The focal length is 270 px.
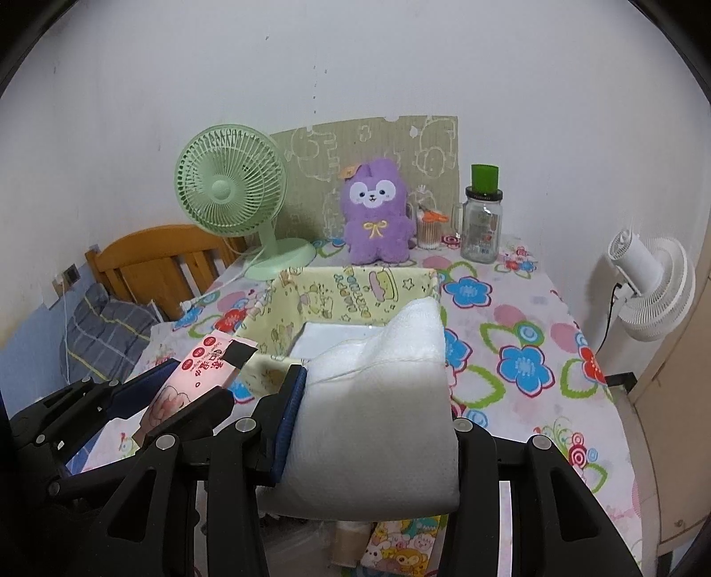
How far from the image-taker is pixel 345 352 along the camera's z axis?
0.119 metres

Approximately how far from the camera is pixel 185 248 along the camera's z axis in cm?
71.0

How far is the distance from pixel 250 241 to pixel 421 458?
743 millimetres

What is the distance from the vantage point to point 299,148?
0.541m

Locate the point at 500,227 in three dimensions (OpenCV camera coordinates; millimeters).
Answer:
(273, -143, 443)

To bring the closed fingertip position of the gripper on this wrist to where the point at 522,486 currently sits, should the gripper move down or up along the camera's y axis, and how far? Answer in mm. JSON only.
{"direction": "down", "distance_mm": 17}

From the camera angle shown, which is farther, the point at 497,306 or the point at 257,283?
the point at 257,283

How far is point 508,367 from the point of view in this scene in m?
0.290

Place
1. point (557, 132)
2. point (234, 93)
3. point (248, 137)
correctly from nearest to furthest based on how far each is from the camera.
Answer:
1. point (248, 137)
2. point (557, 132)
3. point (234, 93)

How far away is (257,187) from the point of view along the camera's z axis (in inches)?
15.87

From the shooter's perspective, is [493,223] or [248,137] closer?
[248,137]

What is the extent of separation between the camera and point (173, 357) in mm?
383

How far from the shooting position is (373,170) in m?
0.516

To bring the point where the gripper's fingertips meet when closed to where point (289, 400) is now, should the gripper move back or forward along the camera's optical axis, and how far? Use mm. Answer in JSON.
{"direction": "back", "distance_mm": 41}

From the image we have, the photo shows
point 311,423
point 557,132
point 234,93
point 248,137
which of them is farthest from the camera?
point 234,93

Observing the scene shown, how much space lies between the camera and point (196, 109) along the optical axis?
482 mm

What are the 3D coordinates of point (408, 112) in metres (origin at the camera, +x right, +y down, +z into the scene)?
(0.113, -0.399, 0.457)

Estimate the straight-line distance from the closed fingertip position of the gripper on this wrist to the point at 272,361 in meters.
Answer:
0.118

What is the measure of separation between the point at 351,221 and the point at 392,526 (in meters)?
0.491

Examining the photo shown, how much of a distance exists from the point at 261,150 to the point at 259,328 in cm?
28.8

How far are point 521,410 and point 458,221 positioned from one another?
463 mm

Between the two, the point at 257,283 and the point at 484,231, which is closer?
the point at 484,231

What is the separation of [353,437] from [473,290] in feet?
1.332

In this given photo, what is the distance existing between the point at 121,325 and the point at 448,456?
109.8 cm

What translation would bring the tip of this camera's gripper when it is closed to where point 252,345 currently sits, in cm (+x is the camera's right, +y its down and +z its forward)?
(-5.9, -1.3, 1.9)

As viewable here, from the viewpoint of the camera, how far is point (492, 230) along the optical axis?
1.448 ft

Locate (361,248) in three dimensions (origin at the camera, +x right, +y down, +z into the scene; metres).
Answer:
(0.016, -0.106, 0.515)
